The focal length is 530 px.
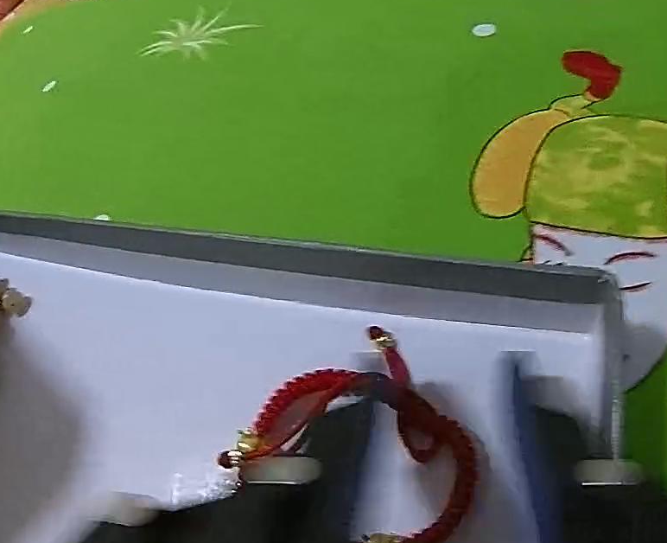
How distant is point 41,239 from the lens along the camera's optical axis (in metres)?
0.192

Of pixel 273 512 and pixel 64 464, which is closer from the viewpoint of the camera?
pixel 273 512

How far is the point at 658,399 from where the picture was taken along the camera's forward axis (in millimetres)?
120

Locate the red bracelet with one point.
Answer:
(431,449)

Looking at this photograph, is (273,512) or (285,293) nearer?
(273,512)

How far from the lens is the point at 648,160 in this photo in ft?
0.516

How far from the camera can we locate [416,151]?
0.612ft

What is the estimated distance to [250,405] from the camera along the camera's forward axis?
0.150m

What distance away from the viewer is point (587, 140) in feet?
0.552

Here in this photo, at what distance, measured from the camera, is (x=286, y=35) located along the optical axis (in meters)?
0.249

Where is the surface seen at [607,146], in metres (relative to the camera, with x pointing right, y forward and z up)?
(0.095, 0.165, 0.044)

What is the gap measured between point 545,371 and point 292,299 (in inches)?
2.98

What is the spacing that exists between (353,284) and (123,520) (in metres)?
0.089

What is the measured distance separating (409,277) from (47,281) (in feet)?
0.509

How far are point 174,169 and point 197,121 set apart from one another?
0.028 metres

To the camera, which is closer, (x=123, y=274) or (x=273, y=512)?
(x=273, y=512)

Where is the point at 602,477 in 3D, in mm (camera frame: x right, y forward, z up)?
(43, 76, -35)

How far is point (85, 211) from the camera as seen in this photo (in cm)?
22.3
